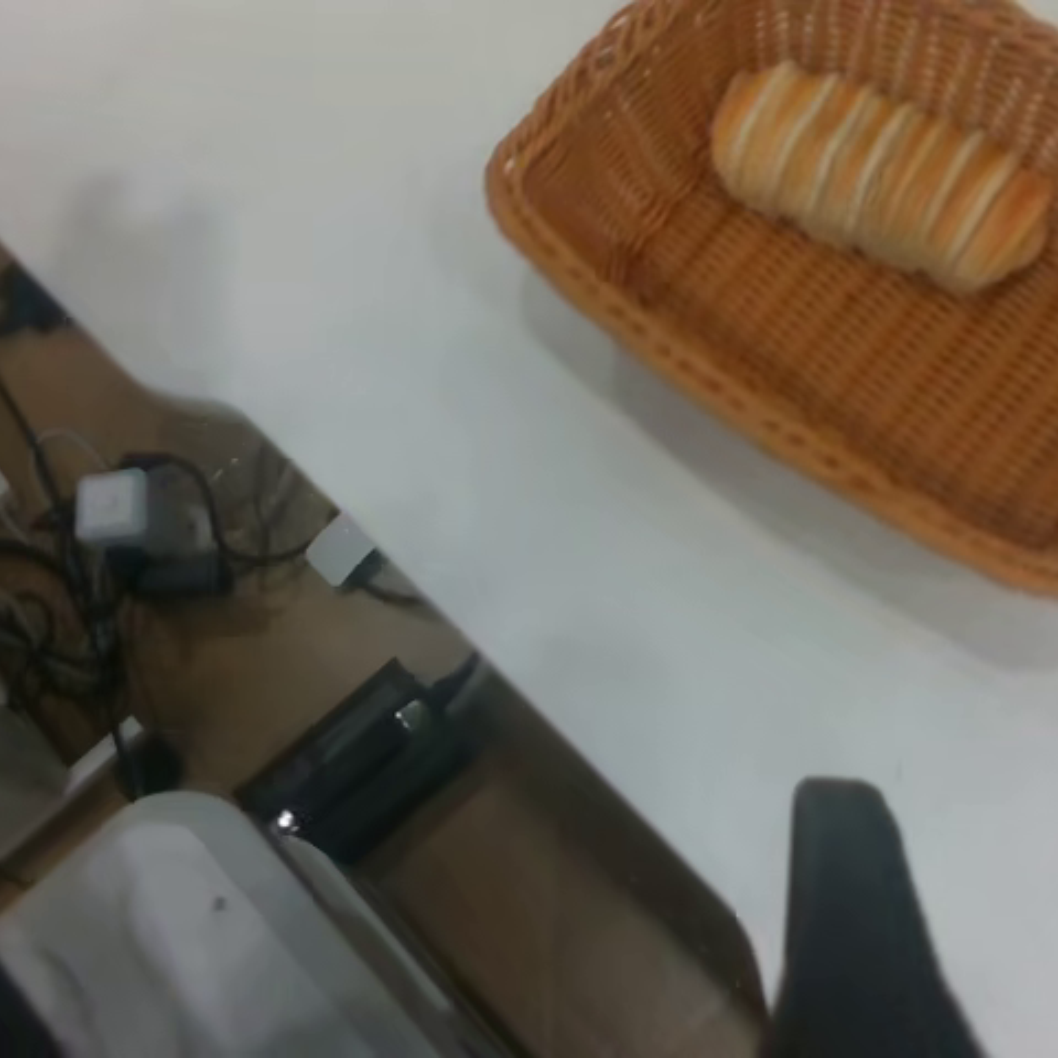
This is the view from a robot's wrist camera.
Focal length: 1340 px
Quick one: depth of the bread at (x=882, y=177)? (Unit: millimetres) Along the camera's viewing axis, the bread at (x=882, y=177) is 544 mm out.
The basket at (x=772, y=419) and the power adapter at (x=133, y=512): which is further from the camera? Of the basket at (x=772, y=419) and the power adapter at (x=133, y=512), the more remote from the camera is the power adapter.
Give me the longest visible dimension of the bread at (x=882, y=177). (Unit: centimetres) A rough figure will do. Lengthwise, the bread at (x=882, y=177) comes in at around 15 cm.
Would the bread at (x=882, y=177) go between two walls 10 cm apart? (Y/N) Y
